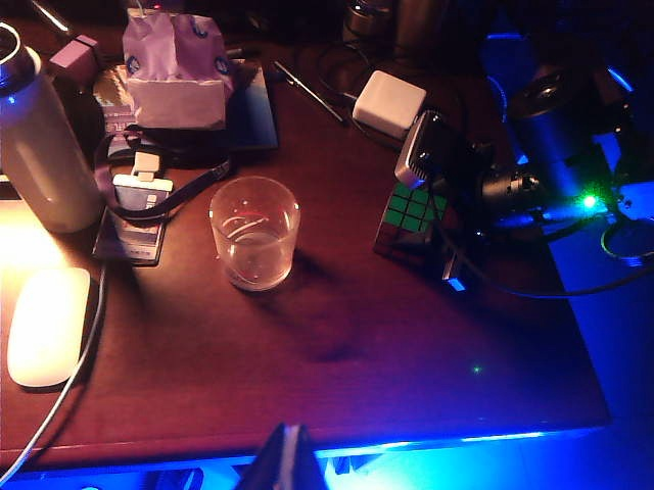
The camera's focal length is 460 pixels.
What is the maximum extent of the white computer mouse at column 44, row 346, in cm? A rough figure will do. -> 11 centimeters
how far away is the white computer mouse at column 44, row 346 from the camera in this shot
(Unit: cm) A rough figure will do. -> 40 centimeters
